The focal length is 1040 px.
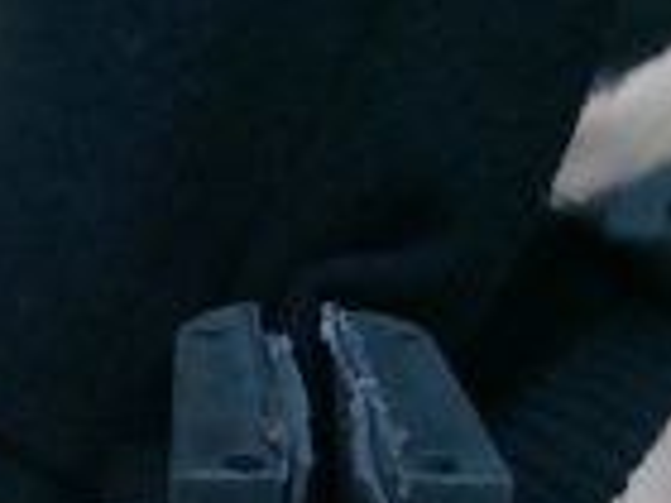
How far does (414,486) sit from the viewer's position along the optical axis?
2.84 inches

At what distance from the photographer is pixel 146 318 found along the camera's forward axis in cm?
9.4

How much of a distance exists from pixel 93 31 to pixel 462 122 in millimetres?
35

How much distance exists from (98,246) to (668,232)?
61 mm

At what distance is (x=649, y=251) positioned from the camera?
108mm

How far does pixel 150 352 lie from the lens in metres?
0.093

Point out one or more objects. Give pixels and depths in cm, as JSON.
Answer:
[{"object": "sock", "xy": [208, 122], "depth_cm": 9.8}]

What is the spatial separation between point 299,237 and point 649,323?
0.037 m

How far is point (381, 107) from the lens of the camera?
3.73 inches

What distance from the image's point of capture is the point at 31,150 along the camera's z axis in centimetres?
9.4

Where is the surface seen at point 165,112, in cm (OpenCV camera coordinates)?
(-1.6, -1.3, 9.7)

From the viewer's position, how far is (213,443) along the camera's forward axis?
7.5 cm

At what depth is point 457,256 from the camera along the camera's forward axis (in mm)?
96

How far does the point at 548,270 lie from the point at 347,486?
0.038 m

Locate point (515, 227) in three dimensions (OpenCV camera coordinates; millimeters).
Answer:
(16, -2, 98)
